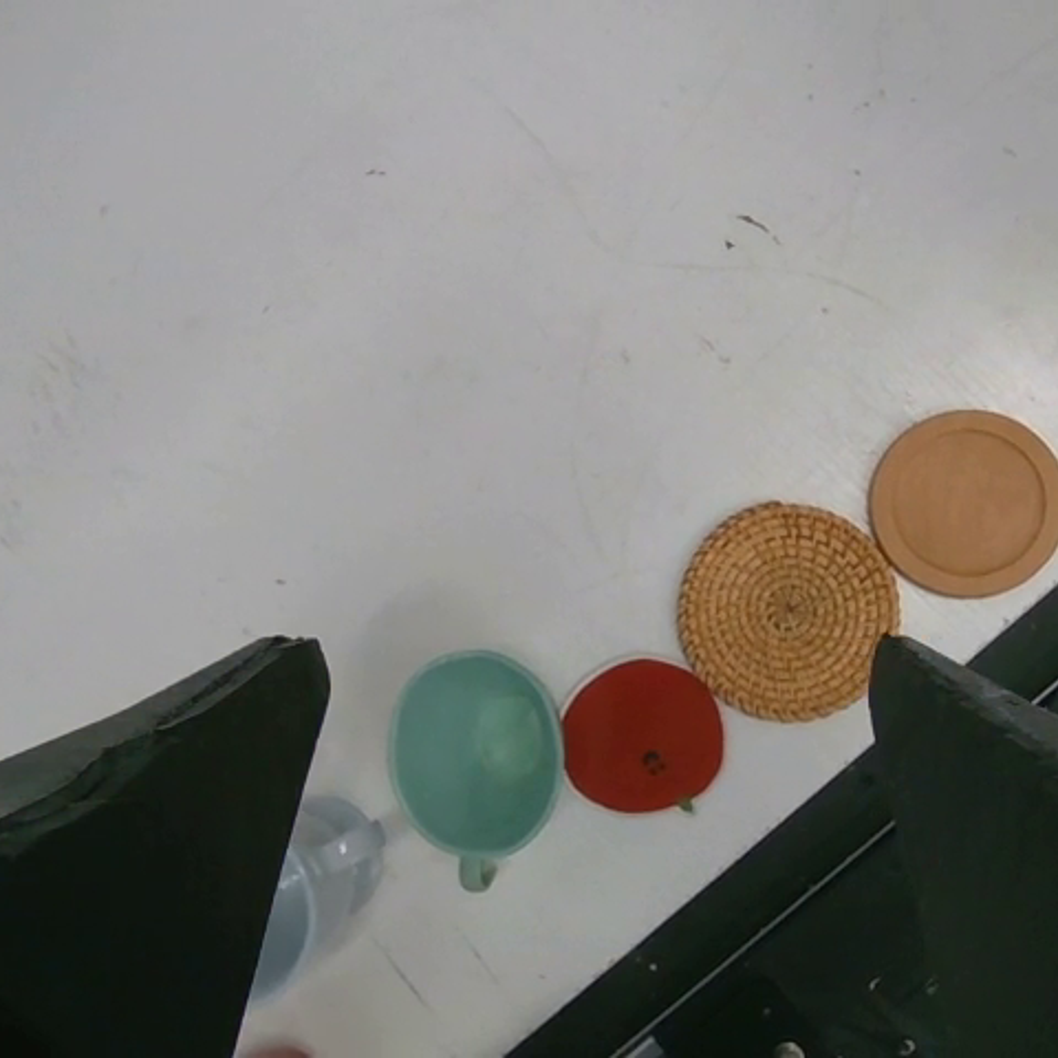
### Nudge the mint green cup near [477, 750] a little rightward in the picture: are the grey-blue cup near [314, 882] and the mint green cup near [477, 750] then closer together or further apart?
further apart

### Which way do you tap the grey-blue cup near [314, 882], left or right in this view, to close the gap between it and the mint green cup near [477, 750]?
right

